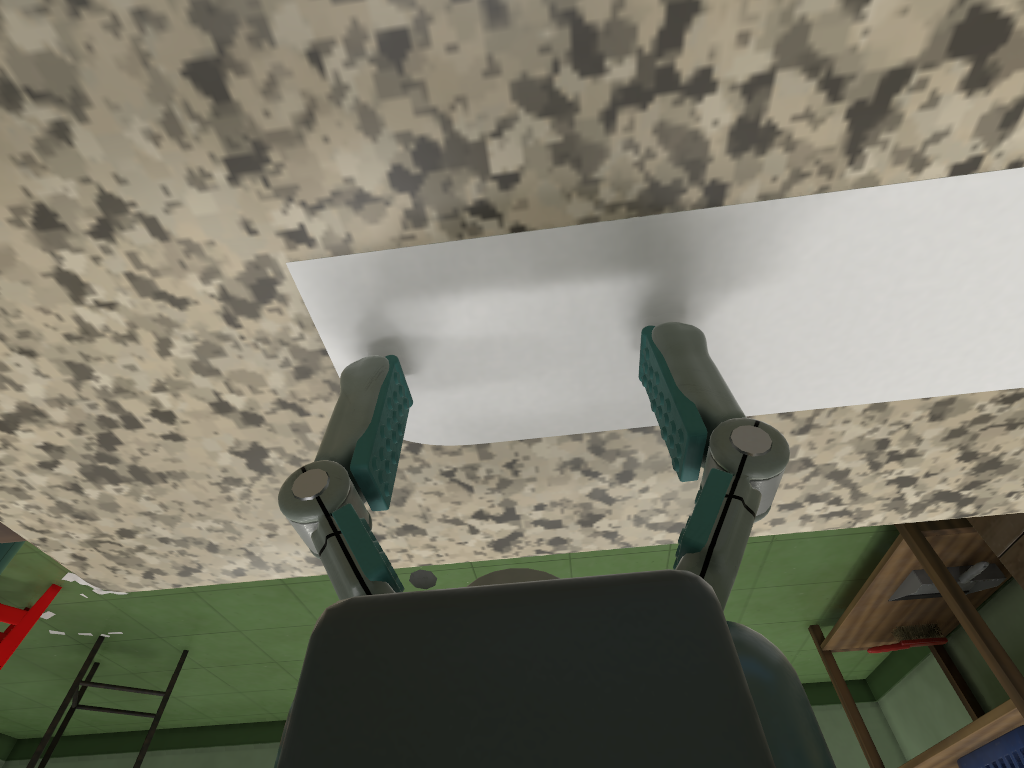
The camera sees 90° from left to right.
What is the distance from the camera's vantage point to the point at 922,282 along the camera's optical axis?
0.119 meters

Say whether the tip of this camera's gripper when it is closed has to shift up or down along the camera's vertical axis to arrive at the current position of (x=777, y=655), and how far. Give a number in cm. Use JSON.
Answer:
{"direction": "down", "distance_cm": 3.0}

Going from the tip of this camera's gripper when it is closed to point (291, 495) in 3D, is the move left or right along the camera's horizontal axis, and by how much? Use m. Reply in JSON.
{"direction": "left", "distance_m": 0.042}

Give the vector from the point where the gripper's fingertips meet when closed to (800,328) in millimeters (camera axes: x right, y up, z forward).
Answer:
(69, 12, 7)

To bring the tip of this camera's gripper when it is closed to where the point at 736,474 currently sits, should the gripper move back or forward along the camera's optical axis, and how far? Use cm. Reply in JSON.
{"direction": "back", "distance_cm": 3.5}

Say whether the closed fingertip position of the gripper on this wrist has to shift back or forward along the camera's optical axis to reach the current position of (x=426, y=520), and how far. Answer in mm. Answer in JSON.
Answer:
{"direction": "forward", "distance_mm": 59}

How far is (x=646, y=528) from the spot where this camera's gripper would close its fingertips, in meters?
0.098

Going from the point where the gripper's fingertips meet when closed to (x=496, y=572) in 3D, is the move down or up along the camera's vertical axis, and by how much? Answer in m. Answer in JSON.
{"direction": "down", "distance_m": 0.017}

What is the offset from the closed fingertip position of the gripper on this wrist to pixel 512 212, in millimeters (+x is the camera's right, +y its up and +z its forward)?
(-2, 34, -15)

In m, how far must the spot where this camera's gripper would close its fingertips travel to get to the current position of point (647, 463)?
0.064

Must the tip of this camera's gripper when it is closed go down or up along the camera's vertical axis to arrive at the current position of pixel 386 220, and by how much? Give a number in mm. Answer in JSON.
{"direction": "up", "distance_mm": 32}

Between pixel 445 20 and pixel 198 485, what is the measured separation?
0.494 ft

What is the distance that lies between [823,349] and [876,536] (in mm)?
1924

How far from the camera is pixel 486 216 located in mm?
106

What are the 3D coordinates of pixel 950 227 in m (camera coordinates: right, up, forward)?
(0.094, 0.034, 0.110)

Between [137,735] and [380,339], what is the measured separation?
3.821 metres

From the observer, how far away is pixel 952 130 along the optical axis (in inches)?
3.81

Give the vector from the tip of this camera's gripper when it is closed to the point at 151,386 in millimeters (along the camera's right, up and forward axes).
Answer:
(-97, -2, 14)

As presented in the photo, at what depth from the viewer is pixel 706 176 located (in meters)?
0.101

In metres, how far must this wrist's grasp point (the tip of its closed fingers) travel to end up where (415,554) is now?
0.107
